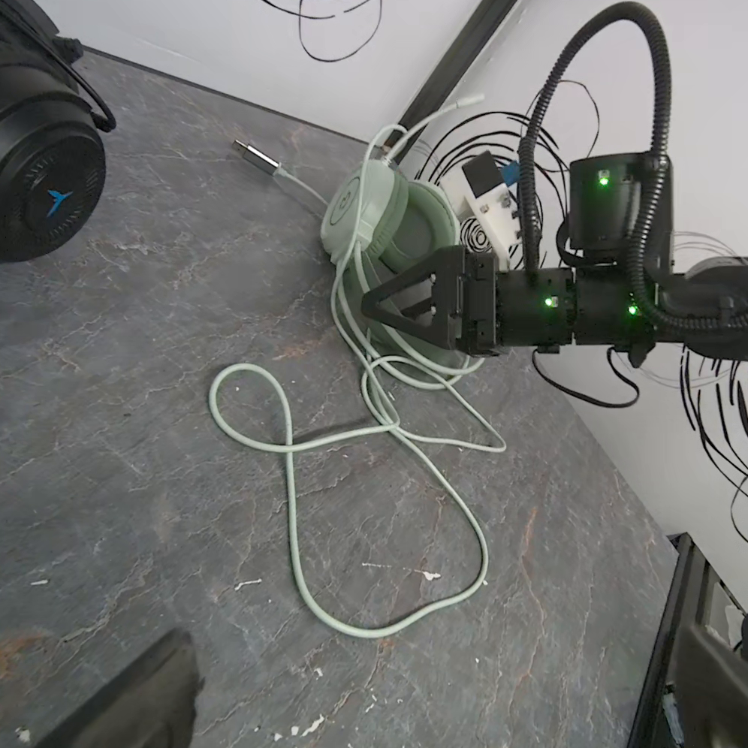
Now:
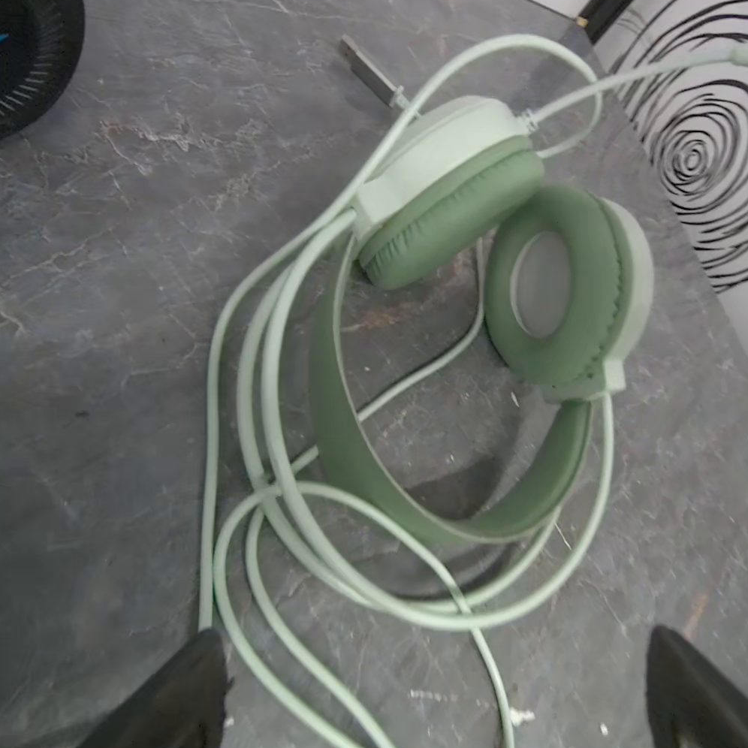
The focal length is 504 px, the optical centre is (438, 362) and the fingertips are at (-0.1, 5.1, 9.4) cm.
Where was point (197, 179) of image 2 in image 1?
[158, 271]
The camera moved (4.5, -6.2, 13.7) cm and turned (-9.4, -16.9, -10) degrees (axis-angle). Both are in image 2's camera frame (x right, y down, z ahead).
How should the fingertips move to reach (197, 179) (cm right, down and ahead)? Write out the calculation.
Same point in image 1: (158, 271)
Lens distortion: small
Corrected for the turn = (158, 271) rotated by (9.4, 16.9, 10) degrees = (346, 164)
Disparity in x = 346 - 197 = 149 px
Pixels from centre = 346 - 438 = -92 px
Depth = (focal length * move right - pixels from centre * move ahead) / disparity = (504 * 4.5 - (-92) * 13.7) / 149 = (2268 - (-1260.4)) / 149 = 3528.4 / 149 = 23.7 cm
Right of the camera ~ -11.3 cm
Down from the camera ~ -8.1 cm
Offset = (right, down, depth) - fingertips = (-11.3, -8.1, 23.7) - (-0.1, 5.1, 9.4) = (-11.2, -13.2, 14.3) cm
Is that point where the fingertips would close? no
